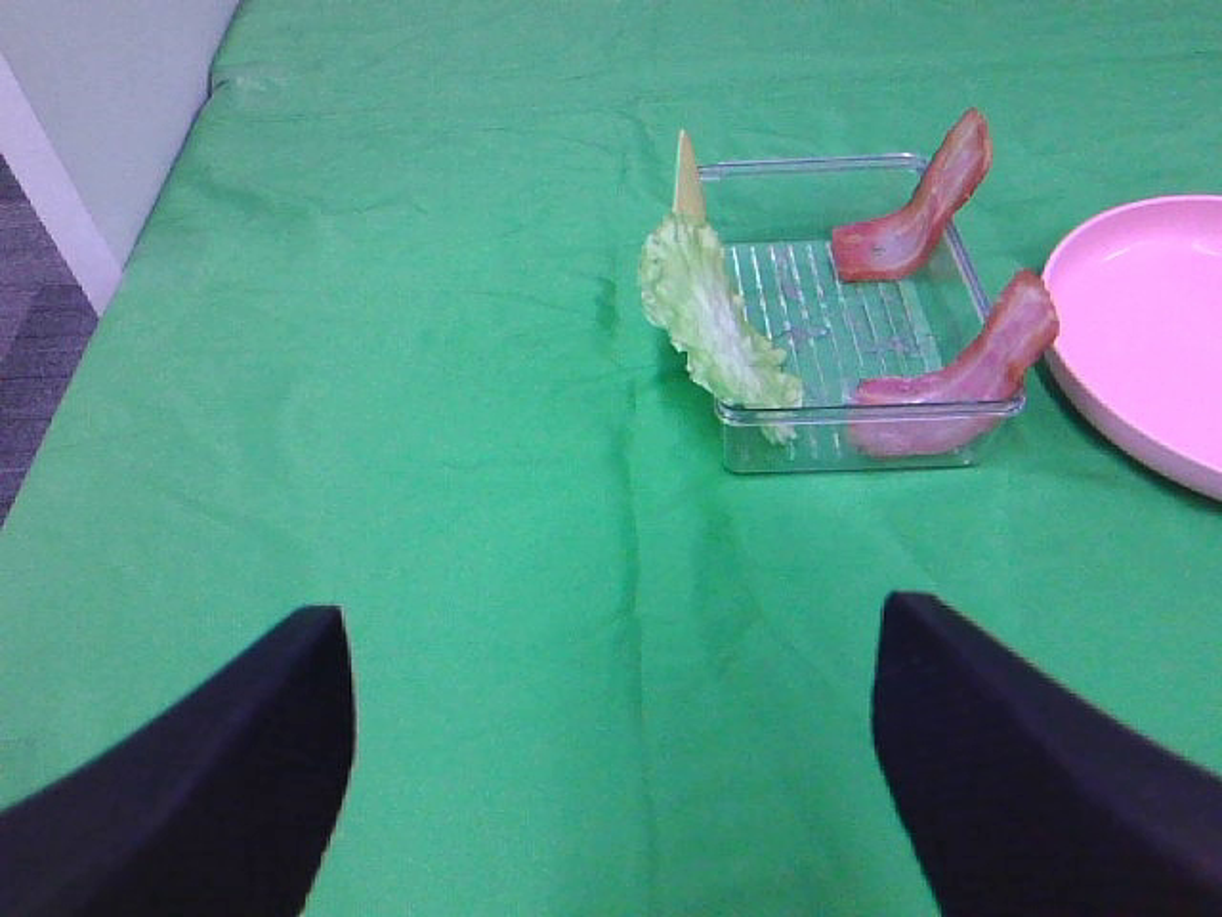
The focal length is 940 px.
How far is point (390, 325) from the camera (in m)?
0.523
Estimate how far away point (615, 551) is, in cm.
42.1
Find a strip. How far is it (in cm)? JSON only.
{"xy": [888, 247], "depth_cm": 53.8}
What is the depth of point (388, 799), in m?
0.353
